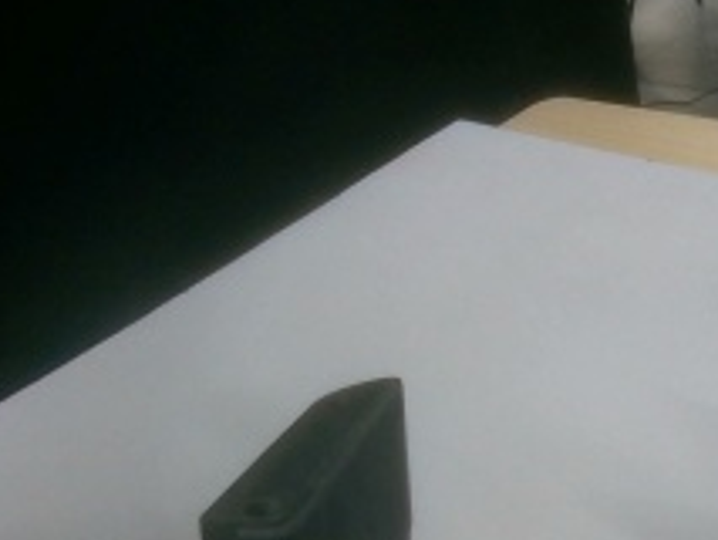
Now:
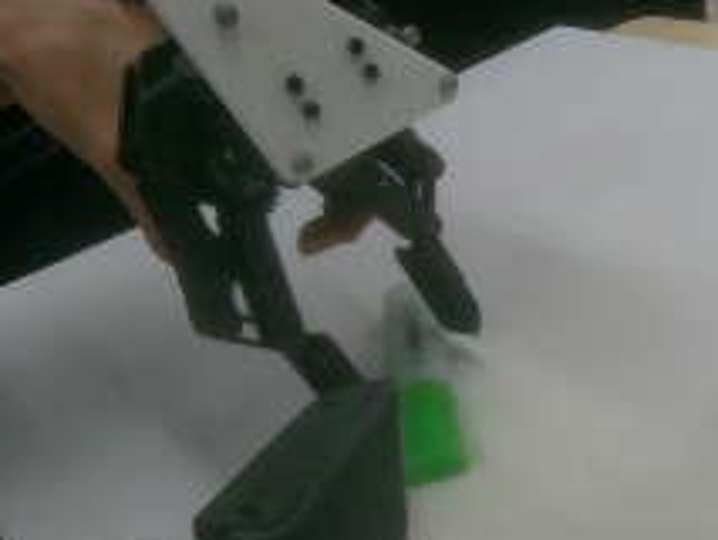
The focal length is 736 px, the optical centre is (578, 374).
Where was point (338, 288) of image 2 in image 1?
[197, 509]
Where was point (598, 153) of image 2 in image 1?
[493, 304]
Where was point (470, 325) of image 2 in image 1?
out of view
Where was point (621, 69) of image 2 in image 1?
[523, 181]
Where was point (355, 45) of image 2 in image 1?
moved
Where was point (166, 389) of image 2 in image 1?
out of view
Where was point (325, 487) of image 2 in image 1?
on the gripper
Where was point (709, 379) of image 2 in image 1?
out of view
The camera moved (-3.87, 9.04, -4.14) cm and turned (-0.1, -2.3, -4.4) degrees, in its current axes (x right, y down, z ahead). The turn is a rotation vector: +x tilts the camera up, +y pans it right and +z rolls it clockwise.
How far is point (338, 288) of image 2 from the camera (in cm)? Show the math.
In image 1: (197, 509)
Lens distortion: small
Without the rotation = (197, 509) rotated by (0.1, 2.3, 4.4) degrees = (225, 477)
Shift in y = 477 - 288 = 189 px
Pixels from centre = 477 - 374 = 103 px
Depth = (focal length * move down - pixels from centre * move ahead) / shift = (736 * 9.04 - 103 * (-4.14)) / 189 = (6653.44 - (-426.42)) / 189 = 7079.86 / 189 = 37.5 cm
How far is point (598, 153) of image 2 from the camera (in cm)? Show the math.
In image 1: (493, 304)
Lens distortion: small
Without the rotation = (493, 304) rotated by (0.1, 2.3, 4.4) degrees = (528, 298)
Shift in y = 298 - 153 = 145 px
Pixels from centre = 298 - 374 = -76 px
Depth = (focal length * move down - pixels from centre * move ahead) / shift = (736 * 9.04 - (-76) * (-4.14)) / 145 = (6653.44 - 314.64) / 145 = 6338.8 / 145 = 43.7 cm
